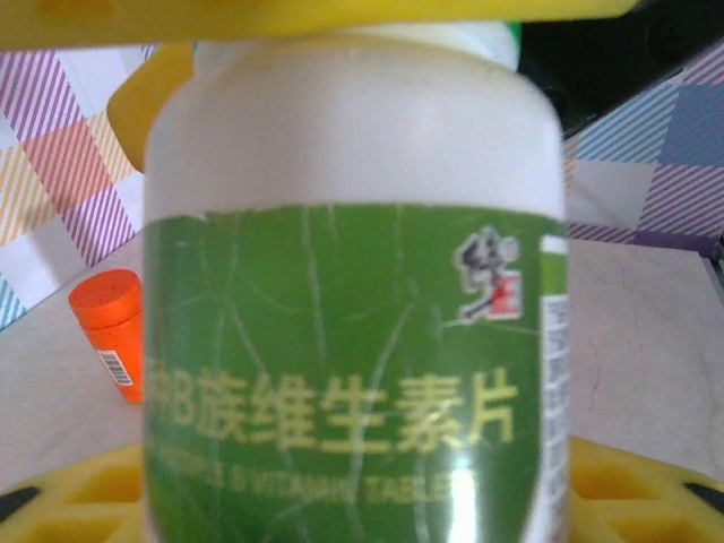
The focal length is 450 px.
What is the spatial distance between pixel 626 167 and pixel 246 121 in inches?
23.41

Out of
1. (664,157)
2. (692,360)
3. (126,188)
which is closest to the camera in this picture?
(692,360)

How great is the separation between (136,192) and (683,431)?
2.218ft

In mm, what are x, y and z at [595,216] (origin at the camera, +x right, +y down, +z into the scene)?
(312, -73, 573)

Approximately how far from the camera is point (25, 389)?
1.331 ft

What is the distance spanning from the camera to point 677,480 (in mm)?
62

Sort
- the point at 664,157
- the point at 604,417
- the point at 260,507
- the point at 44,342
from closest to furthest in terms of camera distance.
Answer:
the point at 260,507 < the point at 604,417 < the point at 44,342 < the point at 664,157

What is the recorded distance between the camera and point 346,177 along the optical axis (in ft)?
0.160

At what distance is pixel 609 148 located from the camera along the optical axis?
52.3cm

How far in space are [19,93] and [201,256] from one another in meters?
0.577

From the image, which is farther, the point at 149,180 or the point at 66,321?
the point at 66,321

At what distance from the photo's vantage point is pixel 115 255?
59.6cm

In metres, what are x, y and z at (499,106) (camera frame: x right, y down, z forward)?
(0.017, -0.020, 0.052)

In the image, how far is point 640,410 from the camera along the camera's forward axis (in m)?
0.335

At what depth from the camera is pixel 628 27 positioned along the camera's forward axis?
6.6 centimetres

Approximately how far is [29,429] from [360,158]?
1.459 ft

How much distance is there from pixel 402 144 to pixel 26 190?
0.584m

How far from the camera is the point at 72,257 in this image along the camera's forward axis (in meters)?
0.553

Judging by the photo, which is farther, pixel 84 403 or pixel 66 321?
pixel 66 321

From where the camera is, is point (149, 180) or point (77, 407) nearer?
point (149, 180)

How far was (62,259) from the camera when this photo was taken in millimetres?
540

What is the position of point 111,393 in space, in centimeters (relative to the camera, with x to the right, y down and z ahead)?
(-21.8, 10.7, 39.3)
